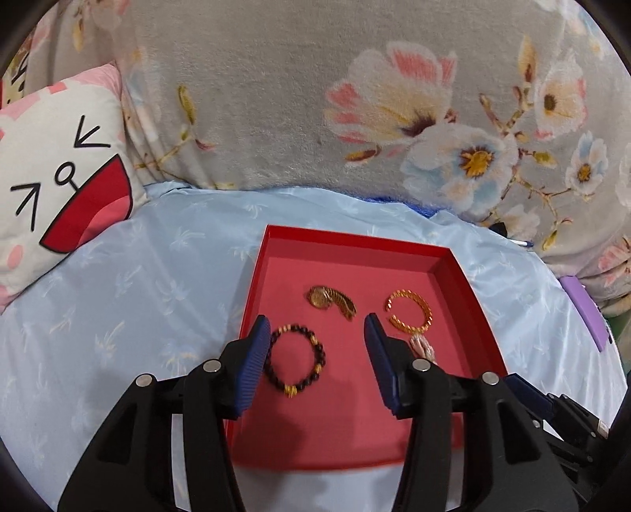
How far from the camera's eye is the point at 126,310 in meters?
0.20

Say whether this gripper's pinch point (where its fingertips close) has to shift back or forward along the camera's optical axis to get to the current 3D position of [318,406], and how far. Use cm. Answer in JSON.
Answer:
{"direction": "forward", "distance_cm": 4.5}

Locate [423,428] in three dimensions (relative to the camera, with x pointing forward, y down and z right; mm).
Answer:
(47, 46, 28)

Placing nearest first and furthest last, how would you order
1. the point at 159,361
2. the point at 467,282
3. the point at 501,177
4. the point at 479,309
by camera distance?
the point at 159,361
the point at 479,309
the point at 467,282
the point at 501,177

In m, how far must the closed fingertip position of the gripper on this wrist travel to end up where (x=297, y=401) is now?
0.10

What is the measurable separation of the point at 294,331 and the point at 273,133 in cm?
28.2

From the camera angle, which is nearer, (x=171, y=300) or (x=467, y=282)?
(x=171, y=300)

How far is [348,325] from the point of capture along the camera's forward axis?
243mm

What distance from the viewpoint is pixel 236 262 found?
0.28 meters

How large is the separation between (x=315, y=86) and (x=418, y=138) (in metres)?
0.17

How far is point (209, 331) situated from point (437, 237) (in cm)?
32.6

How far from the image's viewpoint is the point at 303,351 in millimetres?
211

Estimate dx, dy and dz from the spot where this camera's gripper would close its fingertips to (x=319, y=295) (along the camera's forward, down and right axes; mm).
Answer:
(120, 7, 4)

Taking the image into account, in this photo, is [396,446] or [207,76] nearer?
[396,446]

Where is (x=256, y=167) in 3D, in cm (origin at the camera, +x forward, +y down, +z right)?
(37.7, -14.8, -9.8)

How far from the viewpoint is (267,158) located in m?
0.36

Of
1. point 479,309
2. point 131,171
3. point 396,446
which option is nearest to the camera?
point 396,446

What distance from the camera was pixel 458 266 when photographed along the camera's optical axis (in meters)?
0.27

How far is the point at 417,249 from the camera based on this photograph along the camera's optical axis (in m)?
0.29

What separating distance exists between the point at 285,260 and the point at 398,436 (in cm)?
23.2

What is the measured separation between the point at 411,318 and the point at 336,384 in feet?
0.39

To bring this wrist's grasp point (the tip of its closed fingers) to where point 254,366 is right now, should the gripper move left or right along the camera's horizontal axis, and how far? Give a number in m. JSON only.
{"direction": "left", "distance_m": 0.024}

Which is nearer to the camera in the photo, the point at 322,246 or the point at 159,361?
the point at 159,361

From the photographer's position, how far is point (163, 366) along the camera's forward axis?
17.1 centimetres

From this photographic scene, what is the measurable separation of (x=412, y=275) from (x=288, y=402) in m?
0.23

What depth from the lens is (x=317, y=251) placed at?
0.29 meters

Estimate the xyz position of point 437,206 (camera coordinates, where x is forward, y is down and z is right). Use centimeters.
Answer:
(40.5, -9.2, 22.6)
